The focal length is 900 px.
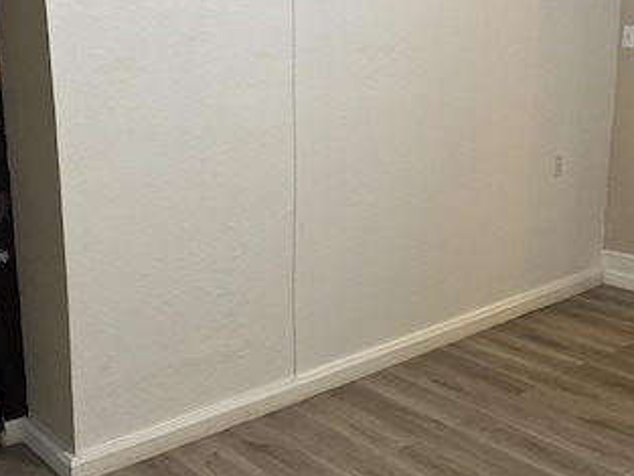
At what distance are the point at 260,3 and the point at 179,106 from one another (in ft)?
1.53

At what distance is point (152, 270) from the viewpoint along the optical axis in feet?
9.69

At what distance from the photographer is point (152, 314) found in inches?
118

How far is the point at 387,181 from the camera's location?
3.61 meters

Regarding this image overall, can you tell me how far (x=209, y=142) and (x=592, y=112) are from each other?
2.38 m

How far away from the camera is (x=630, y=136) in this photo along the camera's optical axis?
4614 millimetres

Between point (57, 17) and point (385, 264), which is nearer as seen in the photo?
point (57, 17)

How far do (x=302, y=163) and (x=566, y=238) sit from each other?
188 centimetres

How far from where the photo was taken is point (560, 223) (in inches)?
178

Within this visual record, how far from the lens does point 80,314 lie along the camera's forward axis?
2.83 meters

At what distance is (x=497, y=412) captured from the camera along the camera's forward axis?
3.41m

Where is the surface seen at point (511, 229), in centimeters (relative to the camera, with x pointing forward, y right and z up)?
(425, 93, 4)

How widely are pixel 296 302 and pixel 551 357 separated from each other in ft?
4.08

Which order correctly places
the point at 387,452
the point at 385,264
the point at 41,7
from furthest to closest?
the point at 385,264
the point at 387,452
the point at 41,7

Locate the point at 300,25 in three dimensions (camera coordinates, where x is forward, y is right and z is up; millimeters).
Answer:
(3155, -57, 758)

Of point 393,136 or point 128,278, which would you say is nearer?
point 128,278

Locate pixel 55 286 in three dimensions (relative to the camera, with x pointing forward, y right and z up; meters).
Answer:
(2.84, -0.81, -0.15)

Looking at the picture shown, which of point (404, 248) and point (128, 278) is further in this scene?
point (404, 248)

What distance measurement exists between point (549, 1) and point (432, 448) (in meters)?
2.21

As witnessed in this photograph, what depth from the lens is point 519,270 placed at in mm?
4359

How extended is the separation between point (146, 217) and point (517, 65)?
79.0 inches

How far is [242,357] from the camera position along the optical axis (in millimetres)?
3273

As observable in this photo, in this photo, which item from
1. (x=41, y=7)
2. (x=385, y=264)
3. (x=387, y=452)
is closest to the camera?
(x=41, y=7)
